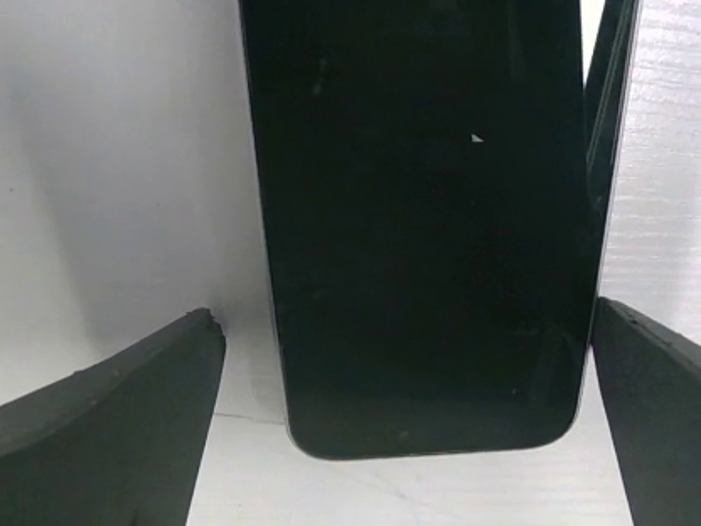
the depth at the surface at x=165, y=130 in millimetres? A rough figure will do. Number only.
131

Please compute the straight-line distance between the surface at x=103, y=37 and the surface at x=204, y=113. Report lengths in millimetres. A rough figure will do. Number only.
22

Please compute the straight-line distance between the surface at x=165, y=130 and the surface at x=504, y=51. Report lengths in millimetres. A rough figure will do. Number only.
66

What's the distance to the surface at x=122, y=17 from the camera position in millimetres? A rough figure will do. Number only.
120

